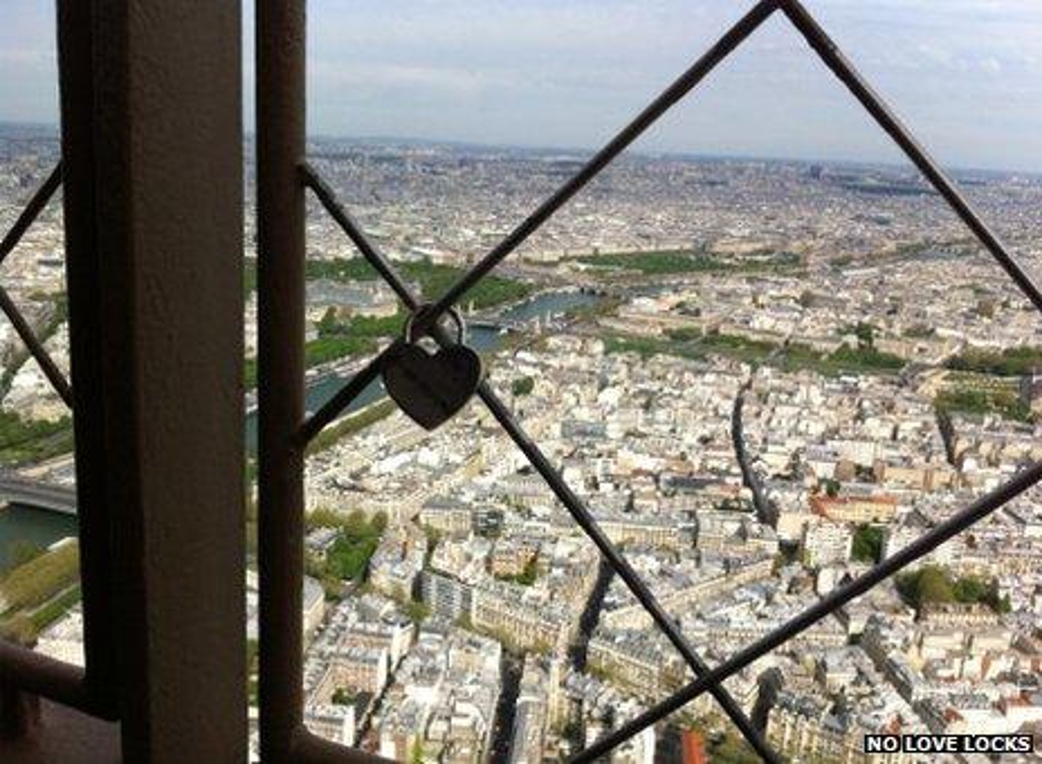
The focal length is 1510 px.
1. If you stretched a string from the padlock shackle at x=421, y=313 straight to the heart-shaped padlock at x=432, y=376, how long would it be? (Unit: m)
0.029 metres
2. Tell me if the heart-shaped padlock at x=432, y=376 would slide into a 0.062 metres opening without touching the sides.
Yes
3. Report the longest visible dimension of the padlock shackle at x=421, y=313. (Unit: m)
Around 0.028 metres, longest side.
